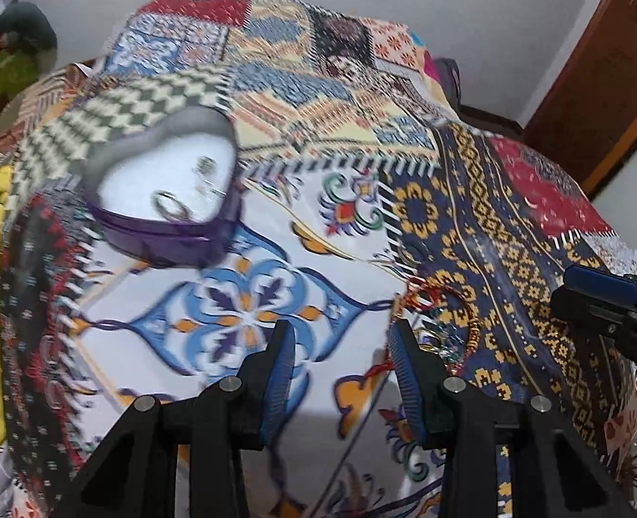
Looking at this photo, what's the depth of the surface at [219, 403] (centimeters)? 6.9
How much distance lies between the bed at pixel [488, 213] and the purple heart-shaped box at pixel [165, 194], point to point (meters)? 0.246
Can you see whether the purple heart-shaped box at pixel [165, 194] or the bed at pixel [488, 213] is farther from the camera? bed
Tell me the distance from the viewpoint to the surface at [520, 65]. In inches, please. 49.5
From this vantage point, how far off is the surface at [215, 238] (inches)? 5.6
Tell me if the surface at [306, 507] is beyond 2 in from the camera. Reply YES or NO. YES
